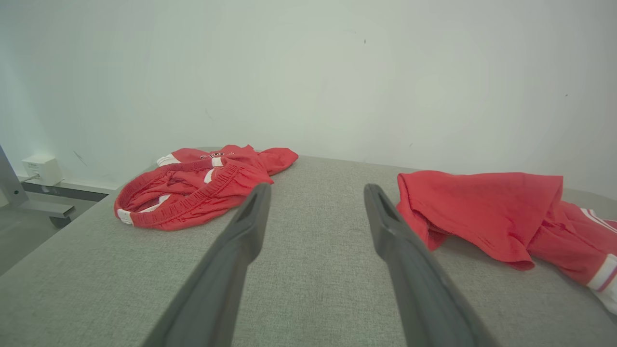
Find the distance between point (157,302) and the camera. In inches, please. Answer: 8.2 in
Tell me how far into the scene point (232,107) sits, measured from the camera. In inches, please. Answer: 26.1 in
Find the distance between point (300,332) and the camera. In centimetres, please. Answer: 19.7 cm
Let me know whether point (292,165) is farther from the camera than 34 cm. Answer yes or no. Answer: yes
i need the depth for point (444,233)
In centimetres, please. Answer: 28.0 cm
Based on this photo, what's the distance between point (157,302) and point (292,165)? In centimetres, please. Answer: 30.5 cm
